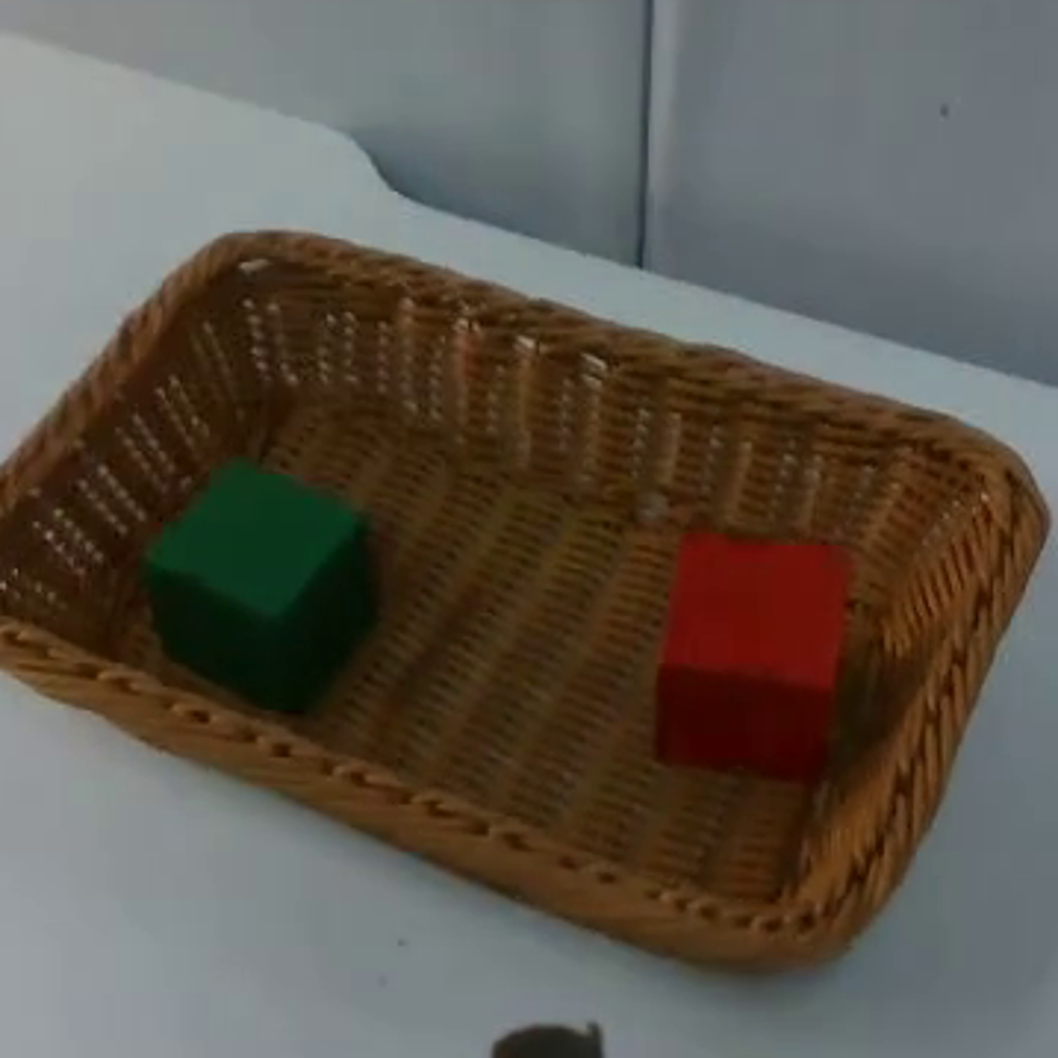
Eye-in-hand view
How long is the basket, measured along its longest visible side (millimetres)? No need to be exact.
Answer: about 294 millimetres
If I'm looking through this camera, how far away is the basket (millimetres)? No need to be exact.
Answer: about 464 millimetres
